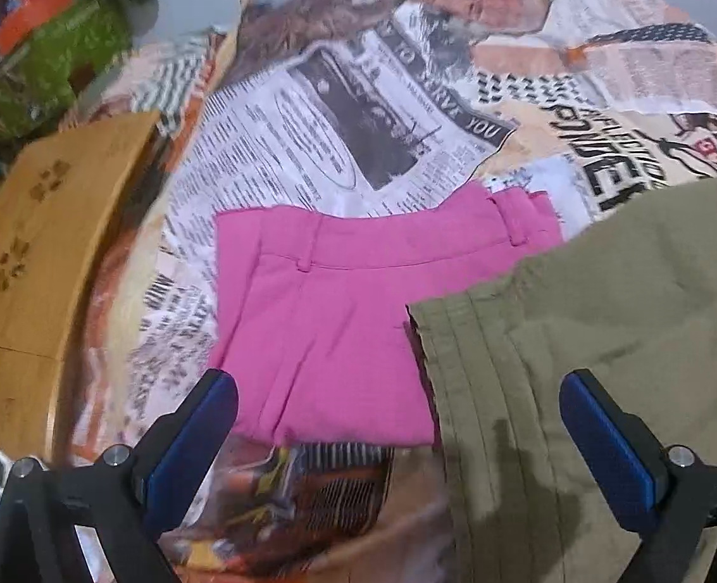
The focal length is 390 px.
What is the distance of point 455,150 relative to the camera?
1.072ft

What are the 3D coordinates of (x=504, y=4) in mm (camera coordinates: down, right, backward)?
(-351, 171, -355)

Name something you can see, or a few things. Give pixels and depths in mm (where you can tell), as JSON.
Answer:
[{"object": "wooden lap table", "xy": [30, 261]}, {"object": "patterned bedspread", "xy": [371, 109], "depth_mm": 348}]

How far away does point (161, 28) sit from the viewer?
104.4 cm

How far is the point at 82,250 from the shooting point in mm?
341

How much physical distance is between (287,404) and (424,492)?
9.4cm

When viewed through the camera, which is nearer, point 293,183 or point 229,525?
point 229,525

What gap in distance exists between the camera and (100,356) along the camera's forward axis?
1.062 feet

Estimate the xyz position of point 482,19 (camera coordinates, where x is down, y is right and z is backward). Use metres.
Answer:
(-0.314, 0.137, -0.352)

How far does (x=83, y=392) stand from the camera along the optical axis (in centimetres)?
30.9

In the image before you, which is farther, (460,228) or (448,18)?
(448,18)

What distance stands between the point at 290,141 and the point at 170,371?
216 mm

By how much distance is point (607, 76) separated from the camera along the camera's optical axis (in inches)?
12.60

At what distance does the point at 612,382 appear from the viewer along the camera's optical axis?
156 millimetres

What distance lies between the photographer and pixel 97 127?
45.1 cm

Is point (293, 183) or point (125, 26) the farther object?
point (125, 26)

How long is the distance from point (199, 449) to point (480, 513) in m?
0.129

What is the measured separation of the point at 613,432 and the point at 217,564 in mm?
218
